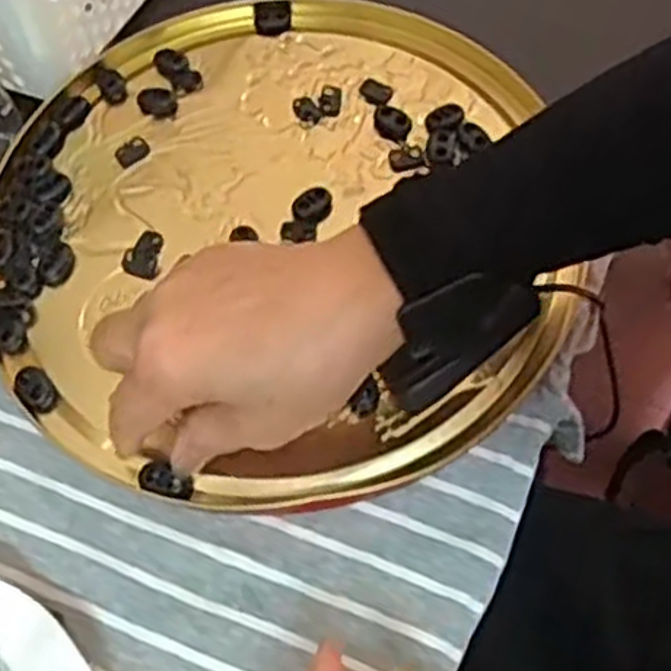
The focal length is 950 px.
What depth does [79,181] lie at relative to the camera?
498 mm

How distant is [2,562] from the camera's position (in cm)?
40.8

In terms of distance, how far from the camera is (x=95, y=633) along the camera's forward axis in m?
0.393

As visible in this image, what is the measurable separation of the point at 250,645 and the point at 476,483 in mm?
114

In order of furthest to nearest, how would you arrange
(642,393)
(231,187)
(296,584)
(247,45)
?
(642,393) → (247,45) → (231,187) → (296,584)

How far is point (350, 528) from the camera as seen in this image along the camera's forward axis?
408 mm

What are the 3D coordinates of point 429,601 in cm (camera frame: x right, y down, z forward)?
(3.7, 10.5, 39.3)

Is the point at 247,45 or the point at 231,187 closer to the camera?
the point at 231,187

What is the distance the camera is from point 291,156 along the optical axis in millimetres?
500

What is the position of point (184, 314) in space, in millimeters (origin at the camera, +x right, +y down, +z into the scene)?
(-55, -8, 347)

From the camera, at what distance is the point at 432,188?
0.347m

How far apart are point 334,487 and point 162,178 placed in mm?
191

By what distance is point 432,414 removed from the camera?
428mm

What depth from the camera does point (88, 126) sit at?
0.515 meters

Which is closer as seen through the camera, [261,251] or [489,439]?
[261,251]

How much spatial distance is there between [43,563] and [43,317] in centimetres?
12.0

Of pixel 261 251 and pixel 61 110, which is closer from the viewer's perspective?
pixel 261 251

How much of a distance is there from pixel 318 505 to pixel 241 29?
0.287 meters

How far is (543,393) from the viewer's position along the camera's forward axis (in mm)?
430

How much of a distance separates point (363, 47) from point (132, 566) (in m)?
0.311

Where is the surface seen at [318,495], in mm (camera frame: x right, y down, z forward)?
(-7, 67, 415)

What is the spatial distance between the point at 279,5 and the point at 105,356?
26.1 cm

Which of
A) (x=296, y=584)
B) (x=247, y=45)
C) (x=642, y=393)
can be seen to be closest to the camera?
(x=296, y=584)
